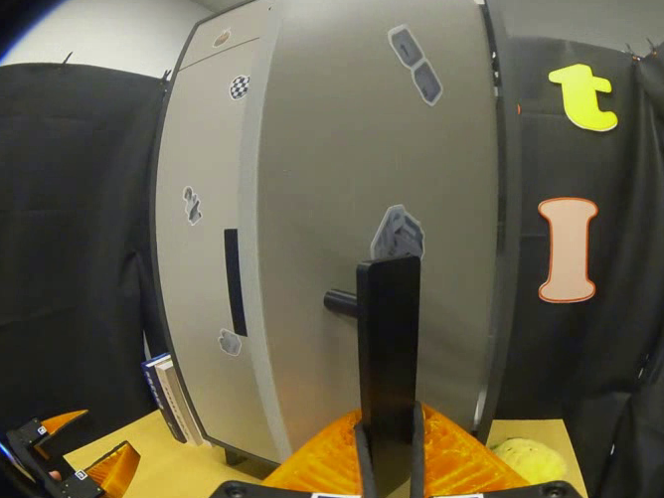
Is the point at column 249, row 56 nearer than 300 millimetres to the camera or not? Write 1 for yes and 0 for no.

1

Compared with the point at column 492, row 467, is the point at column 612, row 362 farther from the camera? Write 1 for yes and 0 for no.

1

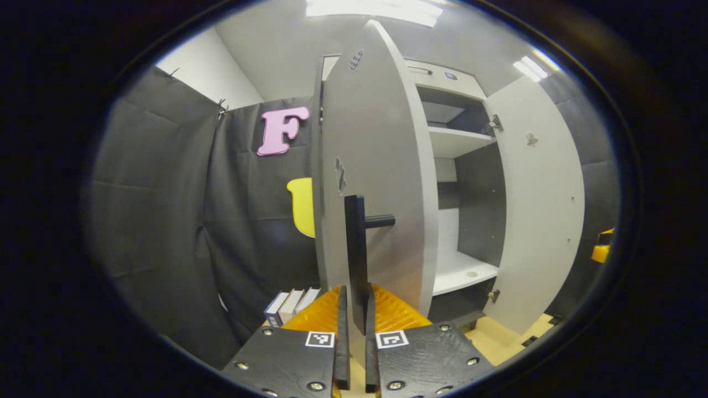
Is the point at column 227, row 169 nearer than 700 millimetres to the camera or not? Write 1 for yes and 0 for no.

1

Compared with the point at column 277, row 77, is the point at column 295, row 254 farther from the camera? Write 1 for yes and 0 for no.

0

